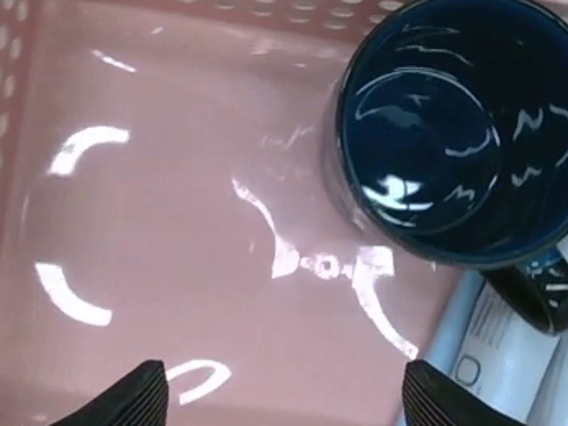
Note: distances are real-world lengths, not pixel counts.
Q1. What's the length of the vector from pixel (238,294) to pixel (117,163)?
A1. 0.07 m

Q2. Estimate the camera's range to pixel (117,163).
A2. 0.29 m

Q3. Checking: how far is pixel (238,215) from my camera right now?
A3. 0.30 m

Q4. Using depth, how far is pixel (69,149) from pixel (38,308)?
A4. 0.07 m

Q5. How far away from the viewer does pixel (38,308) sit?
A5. 0.29 m

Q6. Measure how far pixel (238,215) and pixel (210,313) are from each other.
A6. 0.04 m

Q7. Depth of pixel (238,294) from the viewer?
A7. 0.30 m

